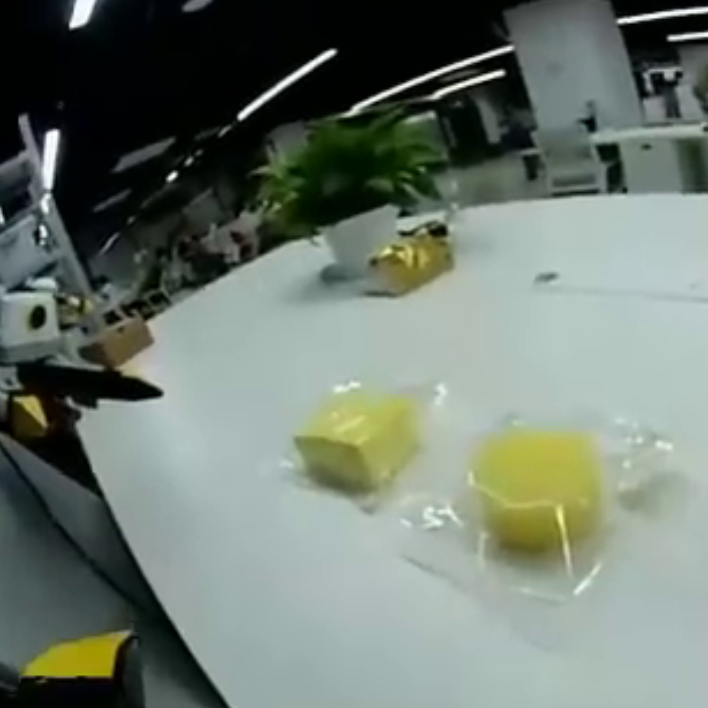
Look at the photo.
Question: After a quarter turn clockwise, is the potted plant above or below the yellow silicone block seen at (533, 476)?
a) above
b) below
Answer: a

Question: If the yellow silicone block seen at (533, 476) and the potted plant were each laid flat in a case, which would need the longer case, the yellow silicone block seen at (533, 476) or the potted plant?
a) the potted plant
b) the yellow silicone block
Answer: a

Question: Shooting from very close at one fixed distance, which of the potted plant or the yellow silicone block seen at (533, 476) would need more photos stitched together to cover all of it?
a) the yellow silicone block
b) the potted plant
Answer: b

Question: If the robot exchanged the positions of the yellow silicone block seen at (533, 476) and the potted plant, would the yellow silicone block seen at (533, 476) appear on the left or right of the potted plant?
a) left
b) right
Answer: a

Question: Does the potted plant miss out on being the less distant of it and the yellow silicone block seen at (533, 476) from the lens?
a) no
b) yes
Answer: b

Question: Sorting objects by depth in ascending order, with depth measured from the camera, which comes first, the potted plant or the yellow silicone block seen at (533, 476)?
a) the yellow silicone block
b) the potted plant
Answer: a

